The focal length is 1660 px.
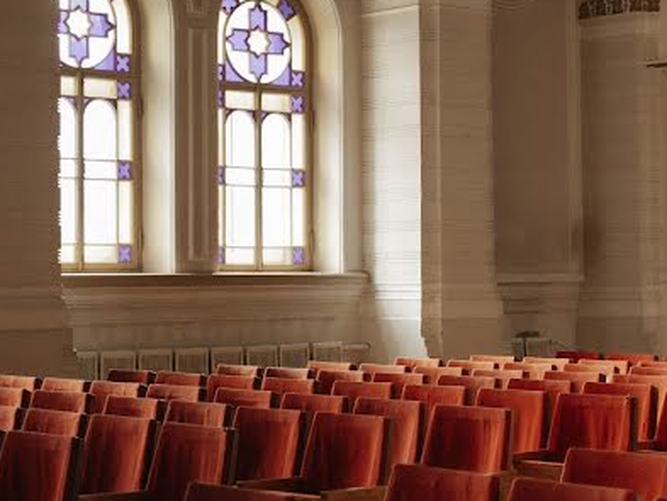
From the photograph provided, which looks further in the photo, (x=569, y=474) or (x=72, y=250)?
(x=72, y=250)

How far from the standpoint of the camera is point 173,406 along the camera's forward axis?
7915 millimetres

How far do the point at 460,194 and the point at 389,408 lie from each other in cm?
809

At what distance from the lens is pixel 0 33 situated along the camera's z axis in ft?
41.3

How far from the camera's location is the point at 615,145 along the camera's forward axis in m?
17.7

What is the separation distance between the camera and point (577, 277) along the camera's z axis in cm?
1785

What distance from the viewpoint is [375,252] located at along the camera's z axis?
16.1m

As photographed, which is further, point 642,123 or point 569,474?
point 642,123

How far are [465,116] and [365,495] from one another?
9669 millimetres

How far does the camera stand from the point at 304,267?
1620 cm

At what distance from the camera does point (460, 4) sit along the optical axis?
15.8m

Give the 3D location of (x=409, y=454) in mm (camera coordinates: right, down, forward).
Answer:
(346, 925, 7626)

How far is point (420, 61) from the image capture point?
1565 cm

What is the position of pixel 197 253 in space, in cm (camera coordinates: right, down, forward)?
(-123, 3, 1501)

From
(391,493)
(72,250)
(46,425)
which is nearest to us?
(391,493)

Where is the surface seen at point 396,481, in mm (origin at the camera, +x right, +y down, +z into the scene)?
(202, 746, 5428)

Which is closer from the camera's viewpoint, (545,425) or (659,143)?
(545,425)

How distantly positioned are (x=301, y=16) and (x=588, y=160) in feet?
12.3

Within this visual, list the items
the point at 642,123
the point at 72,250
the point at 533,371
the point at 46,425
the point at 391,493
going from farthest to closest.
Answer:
the point at 642,123, the point at 72,250, the point at 533,371, the point at 46,425, the point at 391,493

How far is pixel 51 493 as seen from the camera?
6.37 m

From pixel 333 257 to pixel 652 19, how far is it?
4.42m

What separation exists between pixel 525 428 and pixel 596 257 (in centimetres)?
975

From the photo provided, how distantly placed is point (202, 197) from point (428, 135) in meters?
2.27
